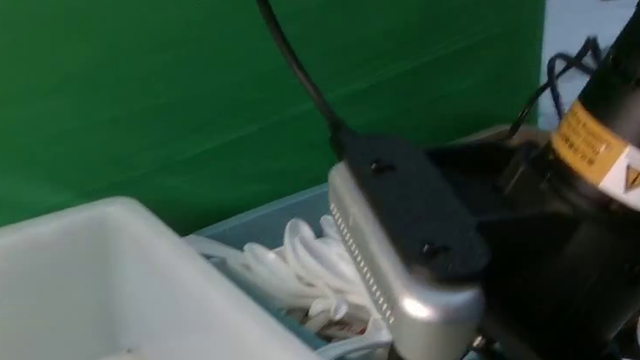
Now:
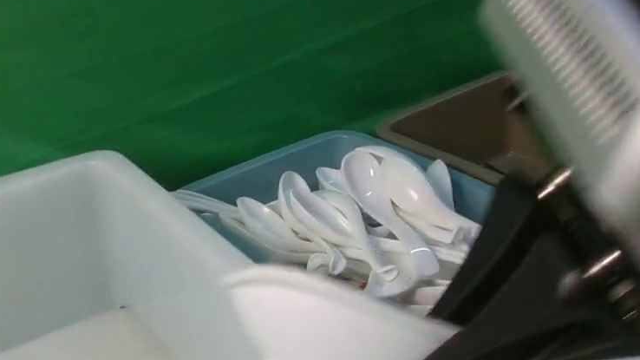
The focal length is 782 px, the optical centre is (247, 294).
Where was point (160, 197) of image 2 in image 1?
[173, 243]
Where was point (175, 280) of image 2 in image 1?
[183, 325]
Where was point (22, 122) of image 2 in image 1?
[41, 171]
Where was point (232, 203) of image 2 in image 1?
[240, 249]
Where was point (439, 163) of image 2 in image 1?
hidden
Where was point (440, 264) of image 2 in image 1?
hidden
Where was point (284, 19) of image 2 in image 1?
[293, 75]
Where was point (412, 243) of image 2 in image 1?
hidden
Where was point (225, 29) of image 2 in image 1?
[236, 84]
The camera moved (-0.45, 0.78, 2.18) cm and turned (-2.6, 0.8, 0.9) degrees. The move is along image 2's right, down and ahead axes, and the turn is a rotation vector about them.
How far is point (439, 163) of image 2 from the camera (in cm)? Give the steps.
In image 1: hidden, so can't triangulate
Depth by eye ≈ 70.1 cm
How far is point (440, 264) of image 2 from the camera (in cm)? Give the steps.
In image 1: hidden, so can't triangulate
Depth by eye ≈ 62.8 cm
